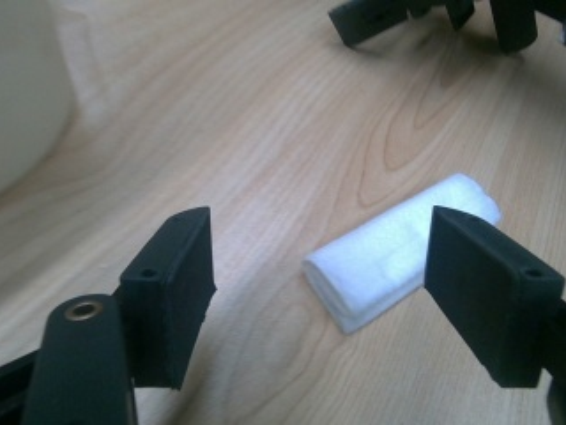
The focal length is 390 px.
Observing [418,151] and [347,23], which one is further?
[347,23]

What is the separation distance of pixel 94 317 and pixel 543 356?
7.8 cm

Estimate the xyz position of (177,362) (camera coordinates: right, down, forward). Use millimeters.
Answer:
(-20, 28, 71)

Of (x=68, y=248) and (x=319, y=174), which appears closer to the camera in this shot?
(x=68, y=248)

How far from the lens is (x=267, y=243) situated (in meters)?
0.15

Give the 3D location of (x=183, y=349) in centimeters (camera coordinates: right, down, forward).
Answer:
(-1.9, 2.7, 7.4)

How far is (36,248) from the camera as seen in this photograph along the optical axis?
5.05 inches

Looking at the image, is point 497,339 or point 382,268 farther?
point 382,268

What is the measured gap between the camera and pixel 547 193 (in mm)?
202

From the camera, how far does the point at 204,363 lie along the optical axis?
0.393 feet

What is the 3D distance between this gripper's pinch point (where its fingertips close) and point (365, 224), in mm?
46

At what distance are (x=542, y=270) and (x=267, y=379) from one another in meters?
0.09

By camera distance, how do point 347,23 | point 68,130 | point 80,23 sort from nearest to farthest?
point 68,130
point 80,23
point 347,23

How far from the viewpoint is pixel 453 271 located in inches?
3.50

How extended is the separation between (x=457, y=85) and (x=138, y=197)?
202 millimetres

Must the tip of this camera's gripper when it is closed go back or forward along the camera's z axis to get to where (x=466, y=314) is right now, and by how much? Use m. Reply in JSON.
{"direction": "back", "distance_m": 0.030}

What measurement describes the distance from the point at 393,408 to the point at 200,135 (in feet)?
0.43

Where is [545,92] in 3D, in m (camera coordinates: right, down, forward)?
(0.178, -0.081, 0.259)

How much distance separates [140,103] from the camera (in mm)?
174

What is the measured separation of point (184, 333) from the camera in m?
0.08

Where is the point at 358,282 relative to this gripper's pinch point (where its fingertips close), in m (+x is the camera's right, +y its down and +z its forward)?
(0.018, 0.017, 0.021)

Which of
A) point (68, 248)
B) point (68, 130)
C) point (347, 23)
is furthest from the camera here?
point (347, 23)

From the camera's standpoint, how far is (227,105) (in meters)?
0.18

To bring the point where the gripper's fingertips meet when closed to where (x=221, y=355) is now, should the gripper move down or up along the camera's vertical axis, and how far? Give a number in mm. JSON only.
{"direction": "down", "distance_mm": 38}

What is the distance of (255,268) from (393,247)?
0.05 metres

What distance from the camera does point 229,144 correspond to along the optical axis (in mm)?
171

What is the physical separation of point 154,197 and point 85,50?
9.5 cm
